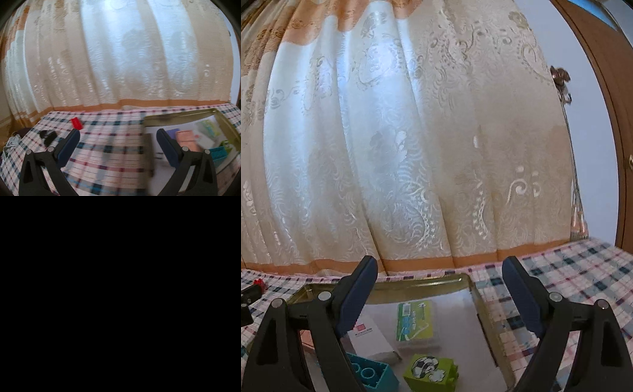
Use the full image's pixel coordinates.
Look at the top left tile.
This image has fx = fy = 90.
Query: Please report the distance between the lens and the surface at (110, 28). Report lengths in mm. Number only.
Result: 258
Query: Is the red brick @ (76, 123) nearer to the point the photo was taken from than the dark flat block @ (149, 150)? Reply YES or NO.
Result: NO
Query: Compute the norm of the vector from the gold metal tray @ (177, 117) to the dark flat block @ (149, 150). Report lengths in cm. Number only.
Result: 14.1
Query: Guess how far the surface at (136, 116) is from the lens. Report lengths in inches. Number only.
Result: 12.7
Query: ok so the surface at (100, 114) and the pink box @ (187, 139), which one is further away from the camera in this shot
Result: surface at (100, 114)
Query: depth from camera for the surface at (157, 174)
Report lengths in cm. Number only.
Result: 12.4
